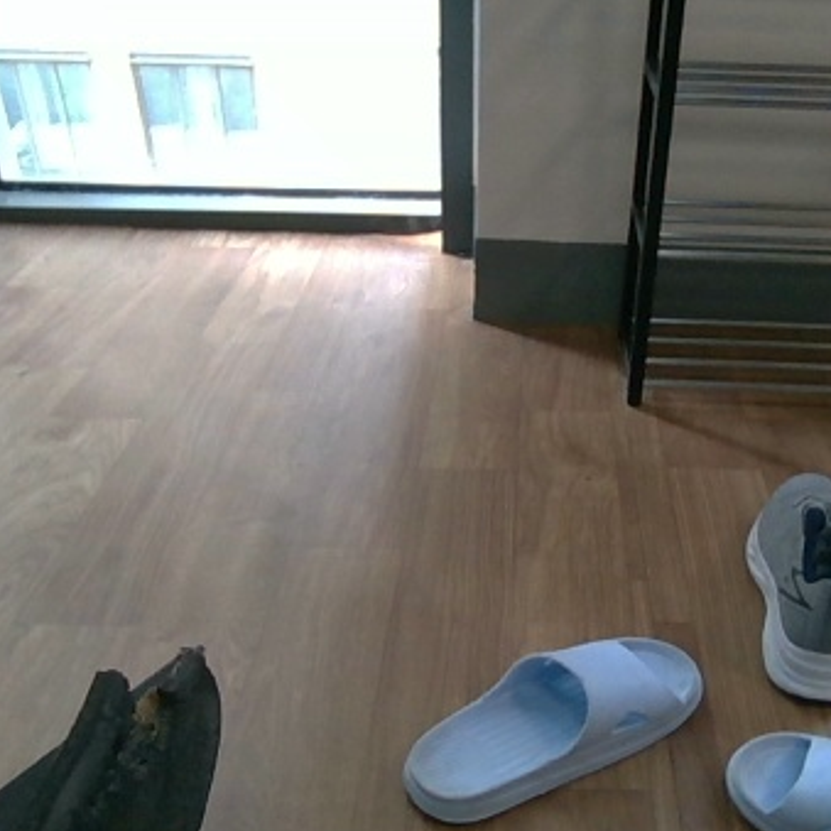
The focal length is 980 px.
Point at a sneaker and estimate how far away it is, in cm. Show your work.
Pixel: (810, 538)
Edges: (808, 474), (808, 697)
Span in pixels = 697 − 474 = 223 px
Actual span ≈ 18.5 cm
Distance from the camera = focal length × actual span ÷ span in pixels = 980 × 18.5 ÷ 223 = 81.3 cm
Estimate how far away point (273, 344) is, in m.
1.29
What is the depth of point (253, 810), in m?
0.68
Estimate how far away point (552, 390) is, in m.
1.17
